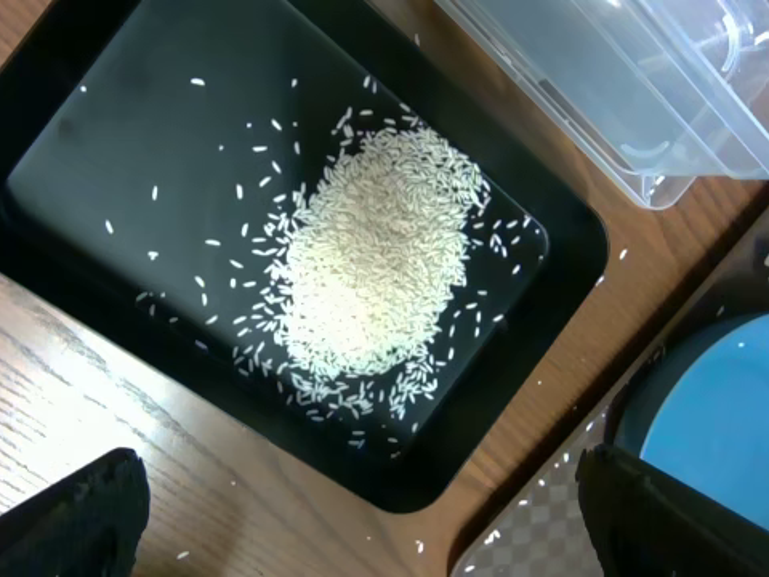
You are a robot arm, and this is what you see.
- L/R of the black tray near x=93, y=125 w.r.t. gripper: Left.
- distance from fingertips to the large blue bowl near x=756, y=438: 37.7 centimetres.
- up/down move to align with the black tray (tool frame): Up 3.4 centimetres.
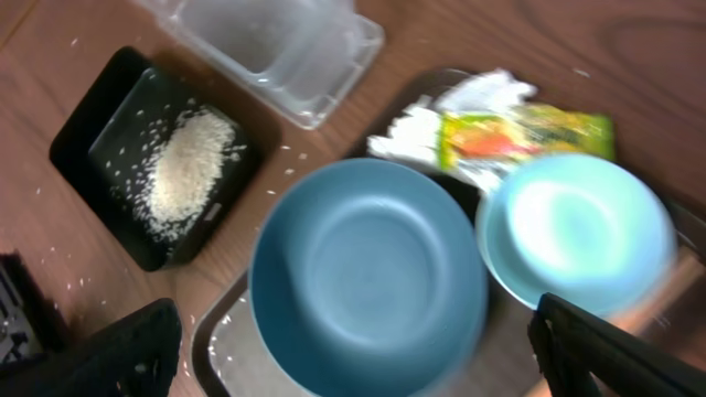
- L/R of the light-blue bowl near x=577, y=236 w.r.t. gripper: Right.
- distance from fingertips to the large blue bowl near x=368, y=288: 24.5 centimetres.
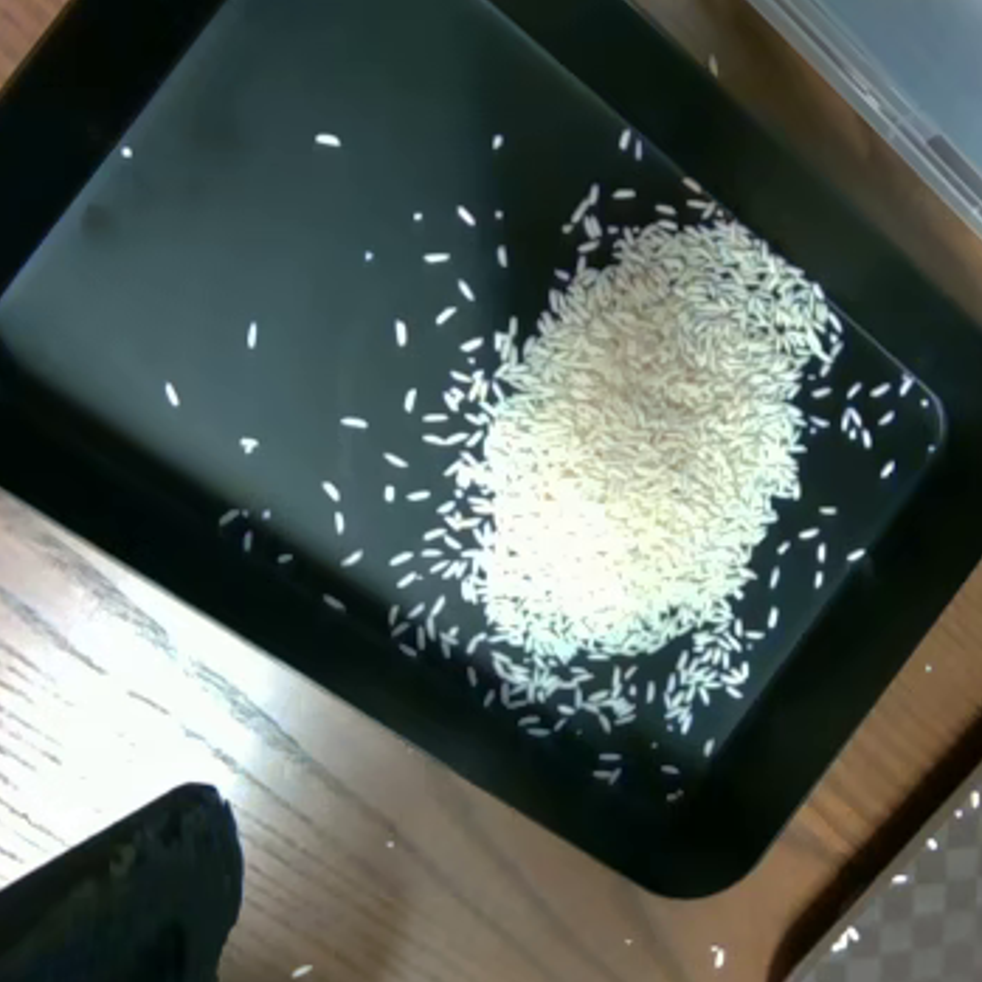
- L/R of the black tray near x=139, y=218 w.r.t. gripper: Left.
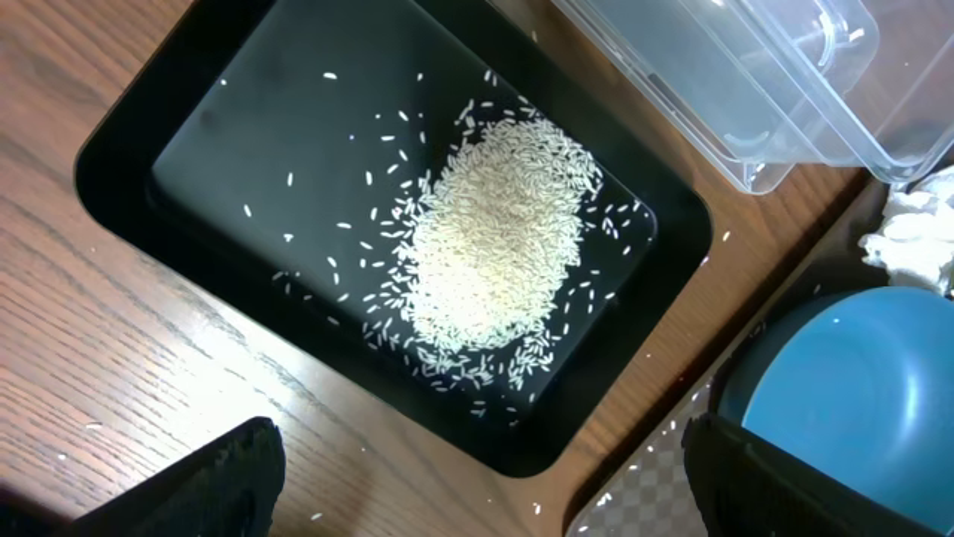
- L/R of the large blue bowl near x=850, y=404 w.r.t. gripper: Right.
